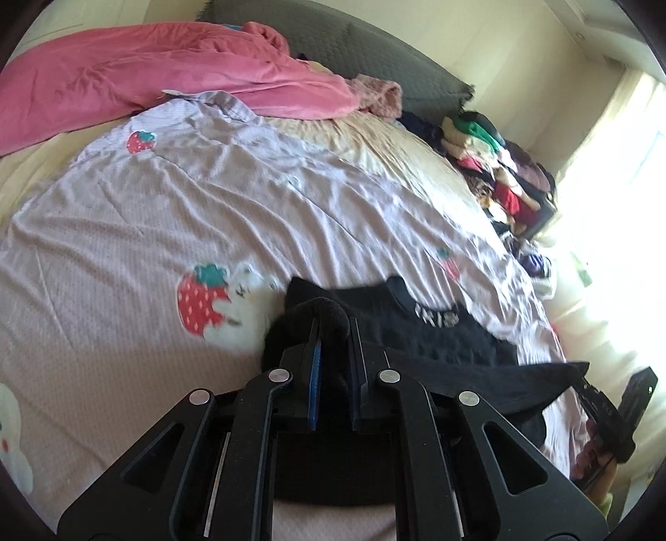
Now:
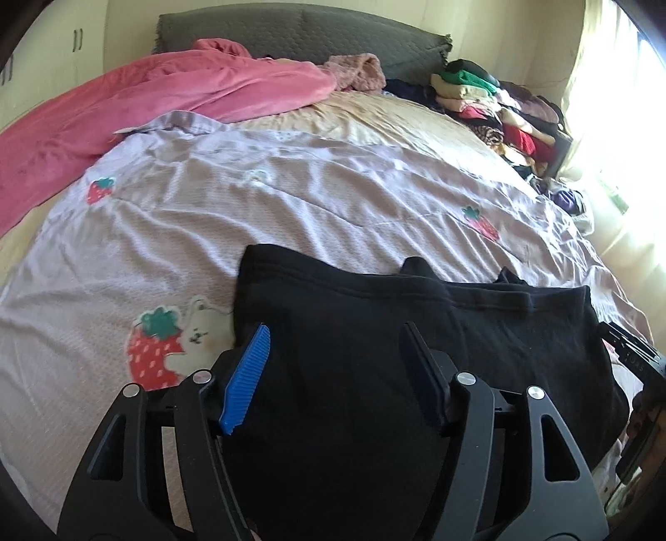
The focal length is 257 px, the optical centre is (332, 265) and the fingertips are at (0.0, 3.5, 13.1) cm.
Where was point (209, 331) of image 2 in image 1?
[251, 289]
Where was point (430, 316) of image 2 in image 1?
[396, 327]
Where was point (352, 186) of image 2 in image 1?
[359, 210]
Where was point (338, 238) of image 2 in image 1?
[344, 248]
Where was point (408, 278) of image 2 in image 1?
[388, 290]
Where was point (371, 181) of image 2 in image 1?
[374, 209]
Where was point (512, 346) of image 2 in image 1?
[456, 366]
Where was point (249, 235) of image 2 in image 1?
[284, 227]
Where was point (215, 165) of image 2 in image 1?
[257, 159]
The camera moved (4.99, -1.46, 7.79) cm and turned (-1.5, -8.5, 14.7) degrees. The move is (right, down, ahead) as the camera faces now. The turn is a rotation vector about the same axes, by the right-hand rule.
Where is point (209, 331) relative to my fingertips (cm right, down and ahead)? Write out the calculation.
Match in image 1: (251, 289)
Lens distortion: too large to triangulate
Depth ~ 15.5 cm
Right of the camera ~ -8.3 cm
Down from the camera ~ 4.4 cm
Offset = (right, down, depth) - fingertips = (-8.3, 4.4, 15.5) - (0.0, 3.5, 13.1) = (-8.3, 0.9, 2.4) cm
If I closed now, would that point be between the fingertips? no
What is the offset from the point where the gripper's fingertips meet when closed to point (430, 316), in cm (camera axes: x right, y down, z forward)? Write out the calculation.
Match in image 1: (396, 327)
Lens distortion: small
Without the rotation = (396, 327) rotated by (1.5, 8.5, -14.7) degrees = (451, 299)
Shift in x = 451 - 430 = 21 px
Pixels from centre = 451 - 332 = 119 px
Depth = (focal length * move right - pixels from centre * move ahead) / shift = (257 * 4.99 - 119 * 7.79) / 21 = (1282.43 - 927.01) / 21 = 355.42 / 21 = 16.9 cm
Right of the camera ~ 6.8 cm
Down from the camera ~ 3.6 cm
Offset = (right, down, depth) - fingertips = (6.8, 3.6, 16.9) - (0.0, 3.5, 13.1) = (6.8, 0.1, 3.8) cm
If I closed now, would that point be between the fingertips? no
